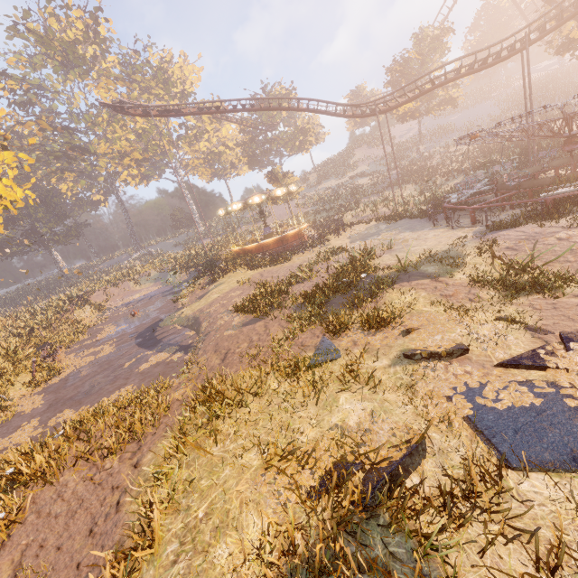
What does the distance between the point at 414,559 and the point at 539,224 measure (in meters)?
12.3

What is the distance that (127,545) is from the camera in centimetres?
389

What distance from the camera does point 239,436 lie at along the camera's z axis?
4852mm

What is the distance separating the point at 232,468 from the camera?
4102 mm

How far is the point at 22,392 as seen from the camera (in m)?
12.7

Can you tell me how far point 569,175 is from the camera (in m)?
12.7

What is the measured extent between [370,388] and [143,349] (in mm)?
11663

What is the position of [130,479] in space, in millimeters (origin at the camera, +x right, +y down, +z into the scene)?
(-2881, 3456, 5254)

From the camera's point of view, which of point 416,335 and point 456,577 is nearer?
point 456,577

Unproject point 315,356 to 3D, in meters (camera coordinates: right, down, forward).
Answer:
(0.64, 1.61, 6.91)

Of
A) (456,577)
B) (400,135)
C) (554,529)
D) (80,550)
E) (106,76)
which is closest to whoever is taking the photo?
(456,577)

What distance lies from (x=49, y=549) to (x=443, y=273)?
1111cm

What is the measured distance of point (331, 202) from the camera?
41562 mm

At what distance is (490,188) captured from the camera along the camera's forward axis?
17.8 meters

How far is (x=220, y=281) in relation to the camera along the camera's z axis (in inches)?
815

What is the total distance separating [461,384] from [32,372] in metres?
18.1

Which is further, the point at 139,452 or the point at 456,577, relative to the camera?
the point at 139,452

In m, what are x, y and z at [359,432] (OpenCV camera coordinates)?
(1.13, 2.29, 4.61)

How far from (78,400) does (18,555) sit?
22.1ft

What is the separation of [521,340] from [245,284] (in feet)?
44.8

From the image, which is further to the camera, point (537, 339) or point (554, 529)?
point (537, 339)

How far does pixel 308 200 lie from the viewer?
49656 millimetres

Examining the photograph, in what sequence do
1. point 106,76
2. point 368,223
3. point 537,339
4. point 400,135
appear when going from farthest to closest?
point 400,135 > point 106,76 > point 368,223 > point 537,339
